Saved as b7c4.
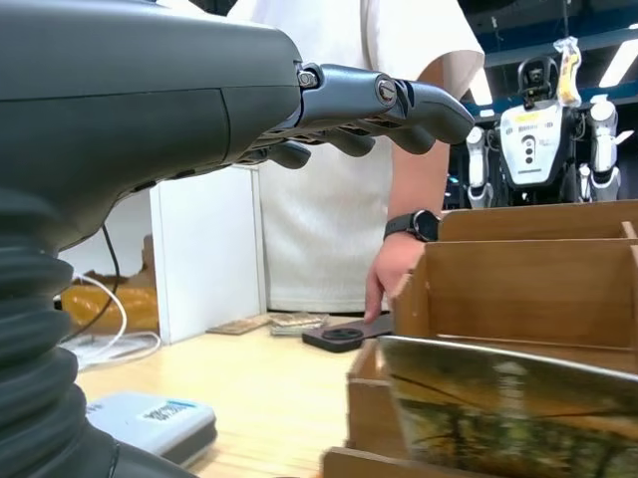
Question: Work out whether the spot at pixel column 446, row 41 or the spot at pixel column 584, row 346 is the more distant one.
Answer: the spot at pixel column 446, row 41

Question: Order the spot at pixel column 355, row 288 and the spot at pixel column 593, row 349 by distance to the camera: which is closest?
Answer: the spot at pixel column 593, row 349

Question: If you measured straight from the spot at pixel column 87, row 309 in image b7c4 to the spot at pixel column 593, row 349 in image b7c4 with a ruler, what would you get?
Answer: 63.9 centimeters

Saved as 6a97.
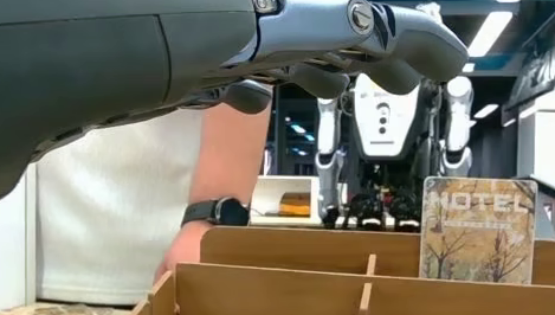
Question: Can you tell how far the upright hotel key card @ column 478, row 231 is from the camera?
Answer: 22.9 centimeters

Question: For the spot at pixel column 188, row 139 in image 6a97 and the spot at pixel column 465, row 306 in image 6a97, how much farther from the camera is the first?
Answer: 48.7 centimeters

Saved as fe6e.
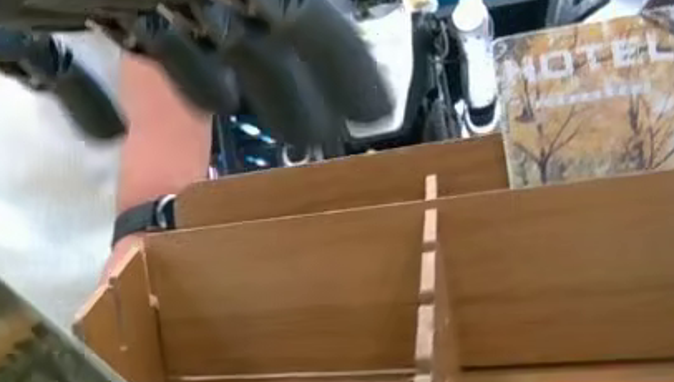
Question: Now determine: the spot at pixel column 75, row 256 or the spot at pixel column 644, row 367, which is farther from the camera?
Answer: the spot at pixel column 75, row 256

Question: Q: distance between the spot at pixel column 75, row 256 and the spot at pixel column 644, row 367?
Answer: 54.9 centimeters

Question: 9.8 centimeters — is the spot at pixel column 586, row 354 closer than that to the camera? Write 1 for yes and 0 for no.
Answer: 0

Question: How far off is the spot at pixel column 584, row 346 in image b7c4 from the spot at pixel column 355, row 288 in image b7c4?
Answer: 50.4 centimeters

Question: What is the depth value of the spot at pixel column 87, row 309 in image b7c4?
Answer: 63.4 centimeters

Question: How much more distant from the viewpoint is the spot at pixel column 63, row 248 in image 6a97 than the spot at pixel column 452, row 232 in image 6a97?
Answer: 46.7 centimeters

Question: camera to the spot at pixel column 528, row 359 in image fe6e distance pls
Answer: 20.5 centimeters

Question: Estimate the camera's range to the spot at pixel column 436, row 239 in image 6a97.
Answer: 23.4 centimeters

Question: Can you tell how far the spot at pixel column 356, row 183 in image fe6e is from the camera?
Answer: 23.6 centimeters

